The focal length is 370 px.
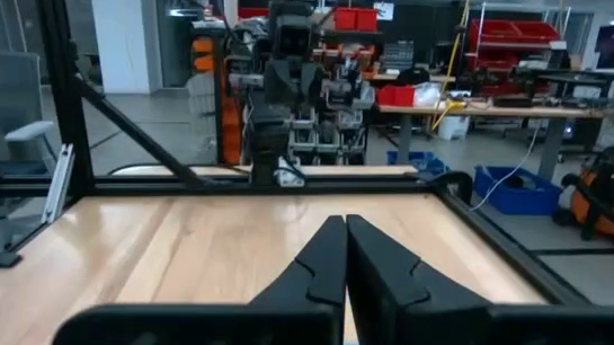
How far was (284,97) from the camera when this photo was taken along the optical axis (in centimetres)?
46.2

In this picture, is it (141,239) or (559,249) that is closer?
(141,239)

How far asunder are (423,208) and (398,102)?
175.8 cm

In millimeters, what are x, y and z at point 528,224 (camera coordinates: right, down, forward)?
(1541, 364, 2510)

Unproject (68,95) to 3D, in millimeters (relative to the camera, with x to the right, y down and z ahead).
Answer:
(-434, -140, 653)

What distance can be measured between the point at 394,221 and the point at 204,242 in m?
0.331

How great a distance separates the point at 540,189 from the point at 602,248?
545 mm

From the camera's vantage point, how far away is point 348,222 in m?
0.099

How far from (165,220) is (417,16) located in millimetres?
4539

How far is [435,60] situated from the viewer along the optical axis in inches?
168.68

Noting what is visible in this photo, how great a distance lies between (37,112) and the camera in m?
2.006

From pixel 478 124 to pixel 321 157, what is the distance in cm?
331.8

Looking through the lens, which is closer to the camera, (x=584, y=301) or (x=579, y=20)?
(x=584, y=301)

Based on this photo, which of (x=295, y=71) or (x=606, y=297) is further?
(x=606, y=297)

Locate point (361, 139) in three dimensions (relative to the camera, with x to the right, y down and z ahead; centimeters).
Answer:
(36.2, -22.3, 243.5)

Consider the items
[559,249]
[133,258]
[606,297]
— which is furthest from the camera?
[559,249]

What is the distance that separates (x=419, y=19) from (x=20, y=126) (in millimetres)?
4147

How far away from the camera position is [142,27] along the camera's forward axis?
4.791 m

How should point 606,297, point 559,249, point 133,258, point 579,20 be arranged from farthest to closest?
point 579,20
point 559,249
point 606,297
point 133,258

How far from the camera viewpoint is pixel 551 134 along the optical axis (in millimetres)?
2931

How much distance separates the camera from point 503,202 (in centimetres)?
267.4

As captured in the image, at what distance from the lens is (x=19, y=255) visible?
517 mm

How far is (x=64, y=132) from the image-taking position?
0.666 m
